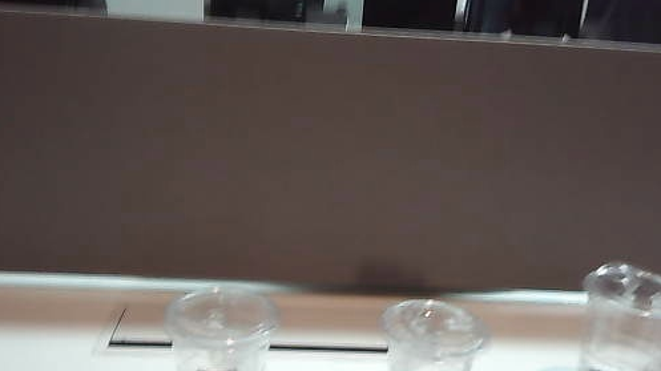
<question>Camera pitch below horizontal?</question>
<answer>17°</answer>
